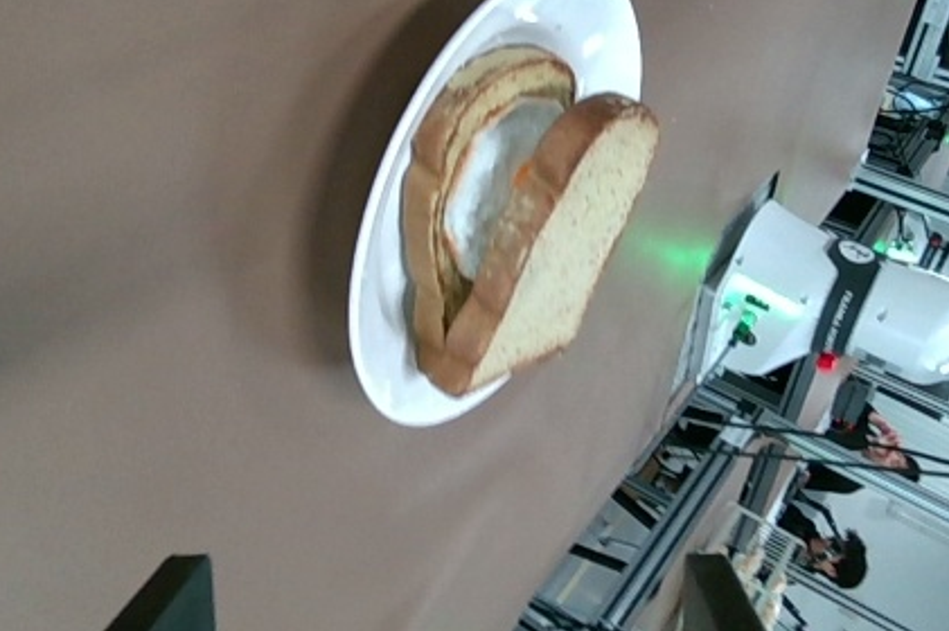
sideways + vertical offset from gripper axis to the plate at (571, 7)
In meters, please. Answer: Move 0.039 m right and 0.149 m up.
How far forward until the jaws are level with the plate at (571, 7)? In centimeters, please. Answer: Approximately 23.8 cm.
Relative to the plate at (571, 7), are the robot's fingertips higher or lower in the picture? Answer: The robot's fingertips are lower in the picture.
